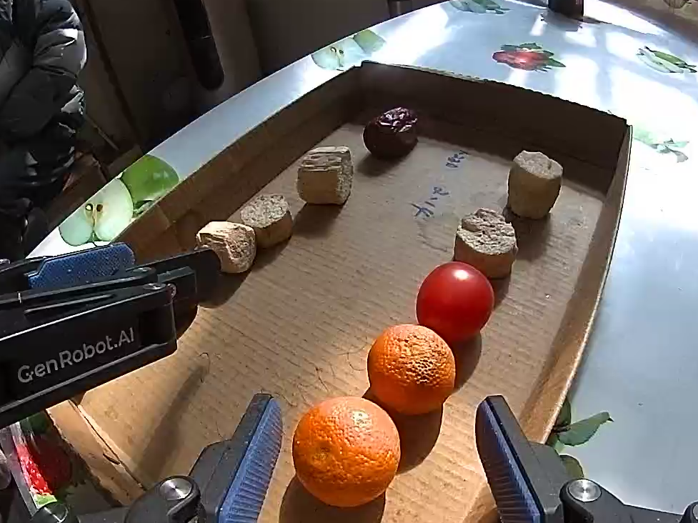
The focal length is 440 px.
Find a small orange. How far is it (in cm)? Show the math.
Pixel: (409, 358)
Opposite edges: (411, 324), (411, 414)
Apparent span = 414 - 324 = 90 px
True span ≈ 3.1 cm
Distance from the camera = focal length * true span / apparent span = 440 * 3.1 / 90 = 15.2 cm
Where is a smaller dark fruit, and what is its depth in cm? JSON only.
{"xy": [392, 132], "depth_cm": 25.2}
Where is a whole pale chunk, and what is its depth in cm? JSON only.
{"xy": [535, 177], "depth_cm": 19.6}
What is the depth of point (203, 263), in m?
0.160
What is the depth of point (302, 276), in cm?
20.7
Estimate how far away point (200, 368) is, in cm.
17.9
